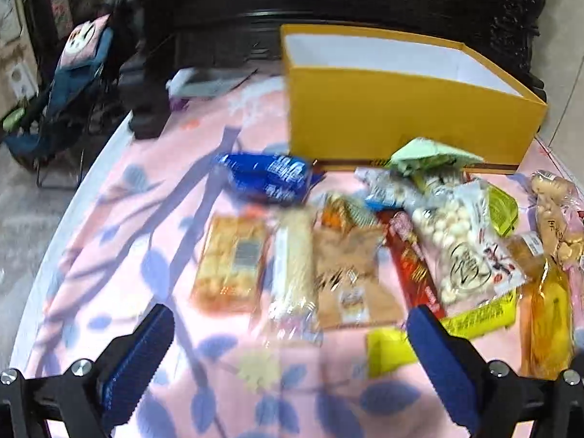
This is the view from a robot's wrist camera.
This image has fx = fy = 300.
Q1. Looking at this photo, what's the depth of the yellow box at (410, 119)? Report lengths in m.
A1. 0.270 m

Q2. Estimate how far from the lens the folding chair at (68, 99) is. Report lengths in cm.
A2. 122.2 cm

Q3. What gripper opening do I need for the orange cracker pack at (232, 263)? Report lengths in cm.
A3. 4.9 cm

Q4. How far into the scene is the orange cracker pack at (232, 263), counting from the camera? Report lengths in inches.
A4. 8.3 in

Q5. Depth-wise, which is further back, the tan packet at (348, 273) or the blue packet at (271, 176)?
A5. The blue packet

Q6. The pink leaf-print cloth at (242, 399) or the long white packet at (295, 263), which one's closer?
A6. The pink leaf-print cloth

